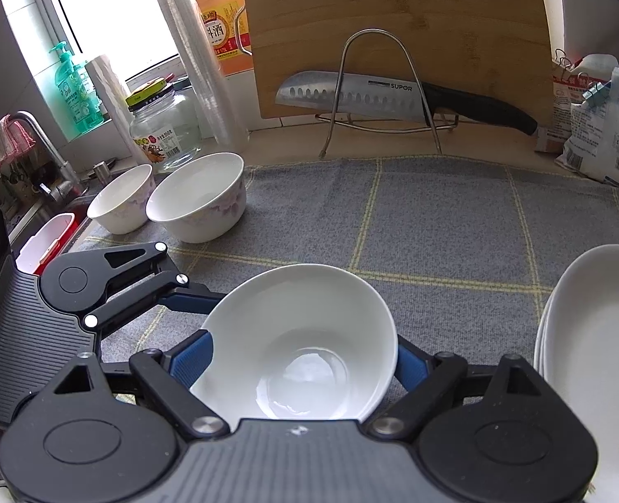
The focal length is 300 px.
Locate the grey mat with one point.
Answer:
[433, 214]

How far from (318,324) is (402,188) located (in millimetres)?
191

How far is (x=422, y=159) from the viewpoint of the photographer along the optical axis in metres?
0.315

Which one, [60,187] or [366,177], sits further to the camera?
[60,187]

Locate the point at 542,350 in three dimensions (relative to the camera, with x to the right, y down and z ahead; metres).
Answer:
(0.123, 0.050, 0.120)

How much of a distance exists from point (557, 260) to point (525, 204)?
71mm

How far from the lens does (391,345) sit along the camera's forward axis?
4.67 inches

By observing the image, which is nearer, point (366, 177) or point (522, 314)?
point (522, 314)

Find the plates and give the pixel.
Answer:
(598,353)

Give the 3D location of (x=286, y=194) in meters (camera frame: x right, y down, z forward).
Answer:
(-0.025, -0.063, 0.331)

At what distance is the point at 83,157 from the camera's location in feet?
2.213

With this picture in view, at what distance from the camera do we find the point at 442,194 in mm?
278

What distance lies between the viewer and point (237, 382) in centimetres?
15.1

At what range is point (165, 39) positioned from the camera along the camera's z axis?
1.718ft

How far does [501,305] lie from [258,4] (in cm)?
41.3

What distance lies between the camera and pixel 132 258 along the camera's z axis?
0.168 meters

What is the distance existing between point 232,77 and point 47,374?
1.547 feet

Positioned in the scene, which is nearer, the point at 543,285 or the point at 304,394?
the point at 304,394

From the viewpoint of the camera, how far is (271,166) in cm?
38.2
